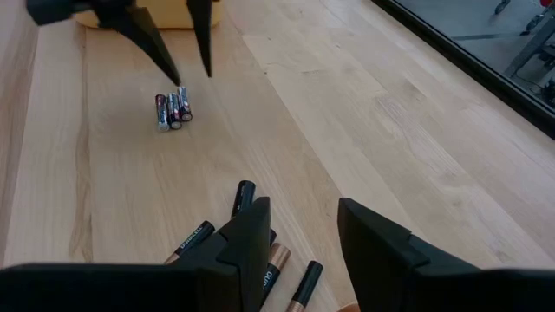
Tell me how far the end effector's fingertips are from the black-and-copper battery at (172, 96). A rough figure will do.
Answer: 22 cm
